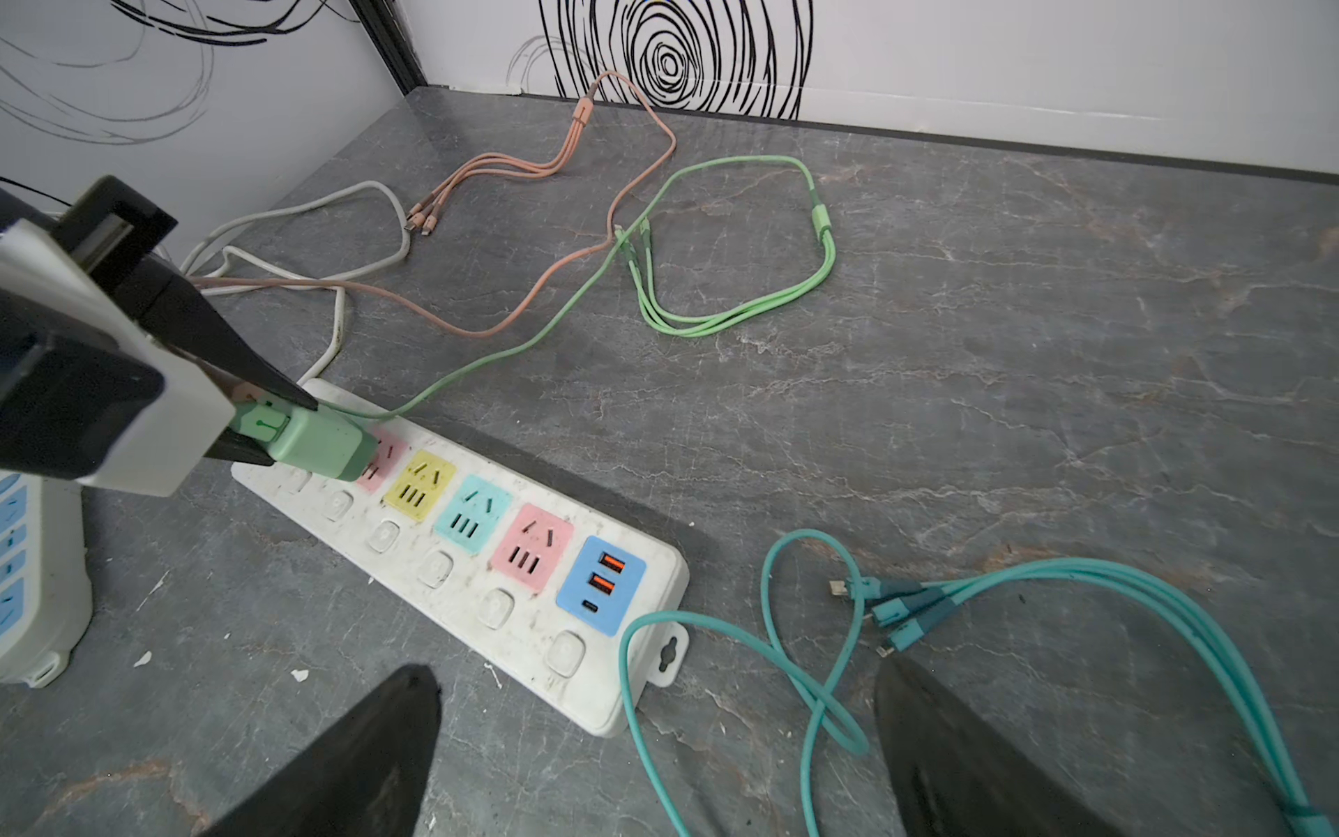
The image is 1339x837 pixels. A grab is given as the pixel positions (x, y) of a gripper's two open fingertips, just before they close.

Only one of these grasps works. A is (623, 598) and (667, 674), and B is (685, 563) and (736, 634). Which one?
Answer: A

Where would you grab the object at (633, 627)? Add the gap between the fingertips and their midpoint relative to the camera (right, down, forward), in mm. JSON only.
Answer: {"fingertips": [[630, 599], [667, 663]], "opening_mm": 29, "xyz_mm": [-3, 86, 200]}

